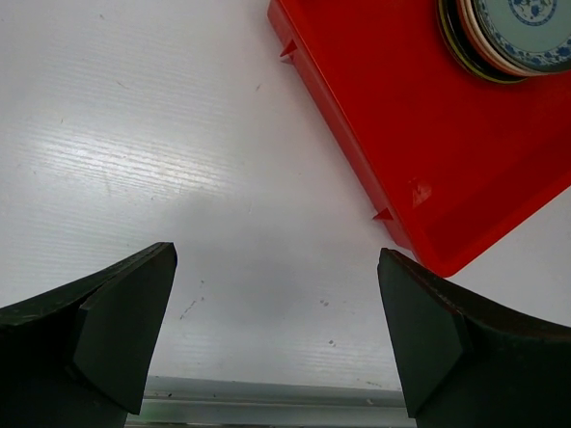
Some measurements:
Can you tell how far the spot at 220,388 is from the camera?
about 13.7 in
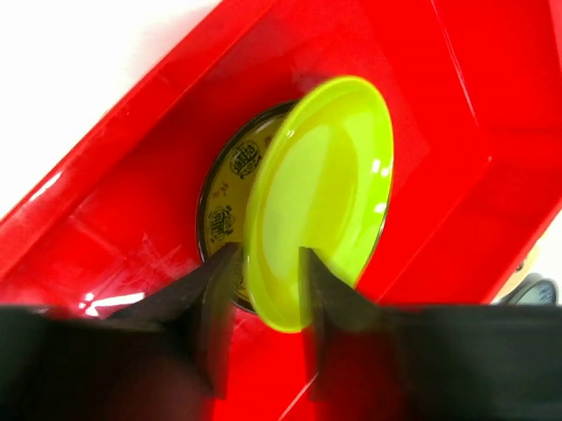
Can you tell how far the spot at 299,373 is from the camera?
about 11.7 in
